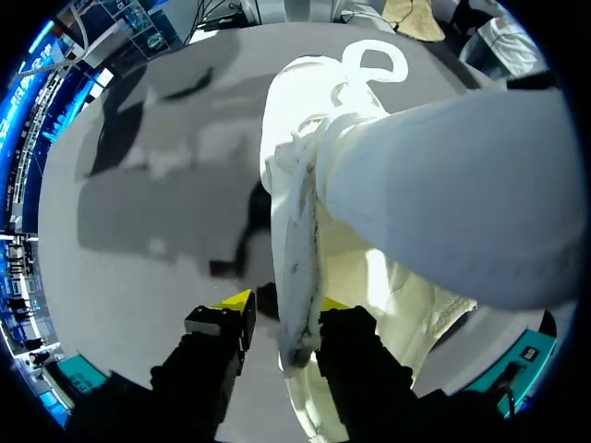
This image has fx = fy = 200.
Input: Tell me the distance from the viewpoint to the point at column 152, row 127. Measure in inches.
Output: 6.9in
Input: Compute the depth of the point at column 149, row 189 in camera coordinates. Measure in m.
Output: 0.170m
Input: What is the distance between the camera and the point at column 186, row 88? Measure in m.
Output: 0.177m
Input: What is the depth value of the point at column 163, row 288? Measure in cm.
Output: 16.2cm
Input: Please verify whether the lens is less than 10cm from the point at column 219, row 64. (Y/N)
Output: N
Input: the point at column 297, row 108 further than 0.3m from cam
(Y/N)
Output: N
